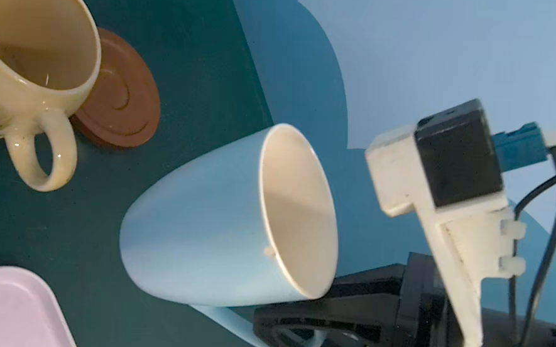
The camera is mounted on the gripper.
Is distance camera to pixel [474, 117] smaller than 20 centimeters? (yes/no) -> Yes
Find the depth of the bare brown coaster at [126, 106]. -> The camera is 40.1 centimeters from the bare brown coaster at [126, 106].
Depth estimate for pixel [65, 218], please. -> I'd estimate 33.0 centimeters.
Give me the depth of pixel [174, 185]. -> It's about 21.1 centimeters away.
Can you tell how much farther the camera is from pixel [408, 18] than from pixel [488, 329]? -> Pixel [408, 18] is farther by 38.0 centimeters.
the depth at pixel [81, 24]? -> That's 29.0 centimeters.
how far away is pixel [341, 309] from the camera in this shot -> The camera is 19.9 centimeters from pixel [341, 309].
